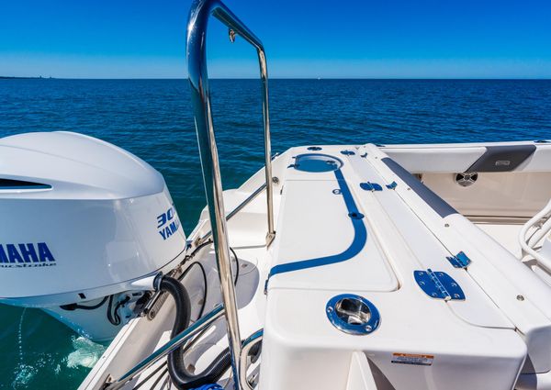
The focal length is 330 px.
Measure how far the warning label sticker at (412, 359) and the deck hatch at (316, 162) are from each other.
A: 182.3 centimetres
B: 102.7 centimetres
B
Need depth of the circular deck fitting at (353, 314) from the camera.
A: 33.2 centimetres
B: 63.5 centimetres
B
Which one is less deep in the scene, the surface at (397, 302) or the warning label sticker at (412, 359)?
A: the surface at (397, 302)
B: the warning label sticker at (412, 359)
B
Which lies at a shorter distance from the camera: the surface at (516, 297) or the surface at (202, 280)?
A: the surface at (202, 280)
B: the surface at (516, 297)
B
Kindly provide the distance between the surface at (202, 280) and the circular deck fitting at (353, 314).
A: 100.0 centimetres
B: 48.8 centimetres
C: 23.8 centimetres
D: 204.8 centimetres
A
